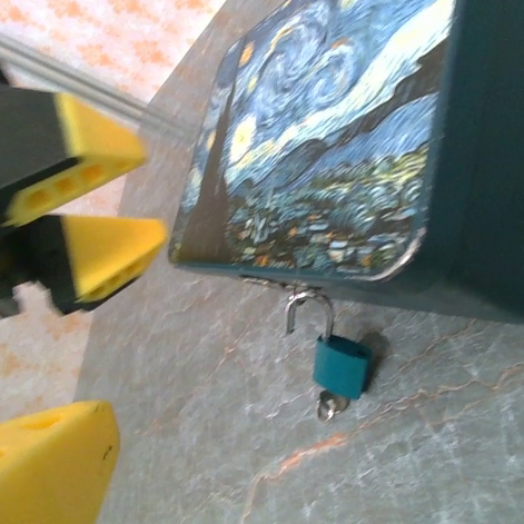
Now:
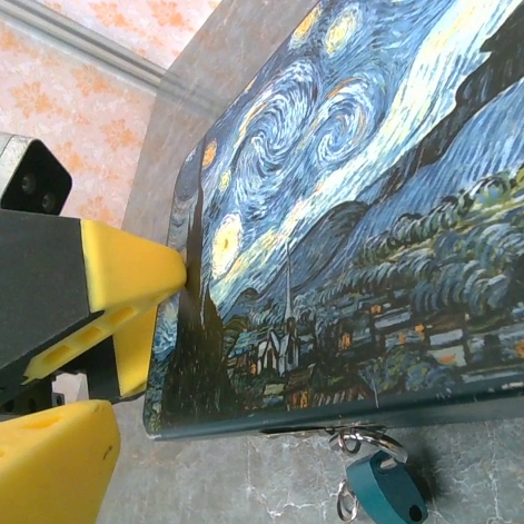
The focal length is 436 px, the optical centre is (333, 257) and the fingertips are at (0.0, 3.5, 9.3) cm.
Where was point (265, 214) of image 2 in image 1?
[271, 125]
